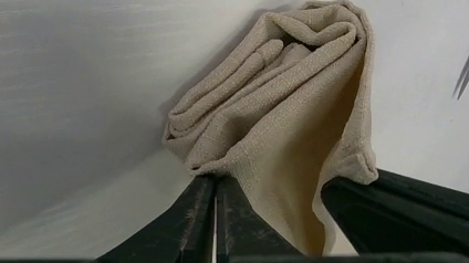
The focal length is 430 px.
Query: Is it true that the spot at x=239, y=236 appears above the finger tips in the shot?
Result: no
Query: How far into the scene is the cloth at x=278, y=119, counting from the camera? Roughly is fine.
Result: 14 cm
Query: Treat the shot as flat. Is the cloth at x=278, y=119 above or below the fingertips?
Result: above
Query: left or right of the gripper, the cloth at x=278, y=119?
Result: right
